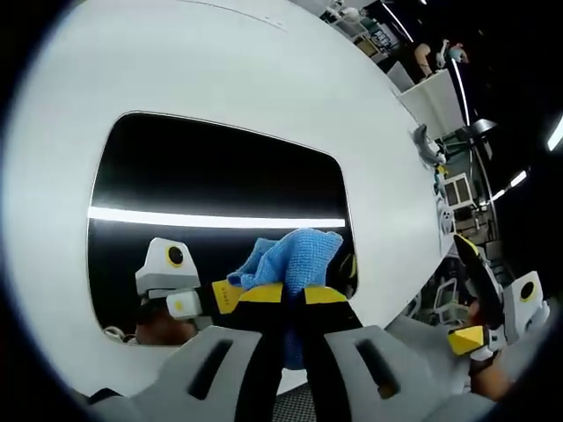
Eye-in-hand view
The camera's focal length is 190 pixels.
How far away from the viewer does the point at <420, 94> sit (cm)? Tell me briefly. Around 70.1 centimetres.
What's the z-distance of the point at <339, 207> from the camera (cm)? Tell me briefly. Somewhere near 19.5 centimetres.
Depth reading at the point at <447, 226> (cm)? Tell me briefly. It's roughly 56.5 centimetres from the lens.
